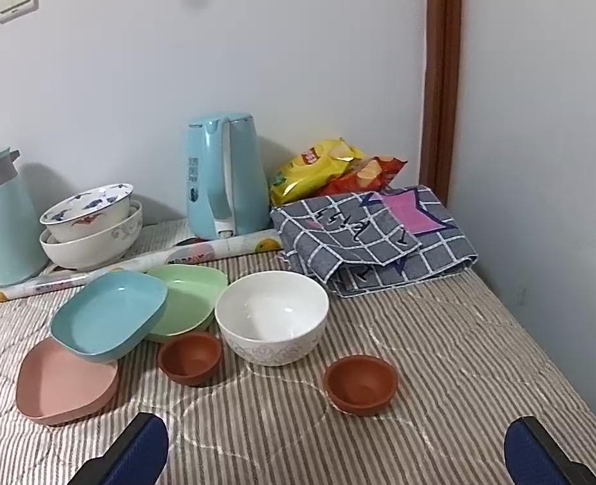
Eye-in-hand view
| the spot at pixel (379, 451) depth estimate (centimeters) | 31 |
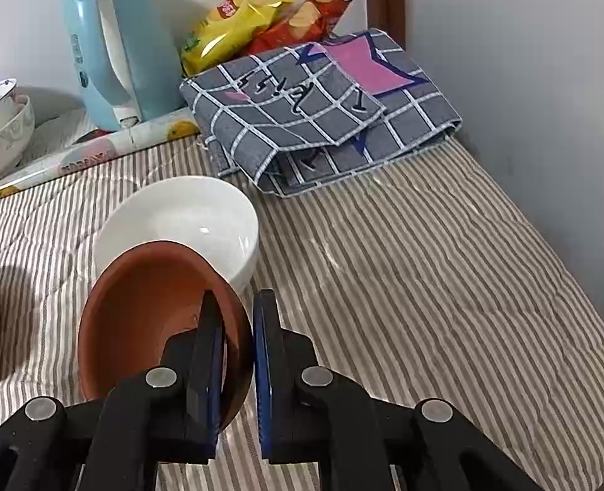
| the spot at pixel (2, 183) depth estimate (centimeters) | 38 |
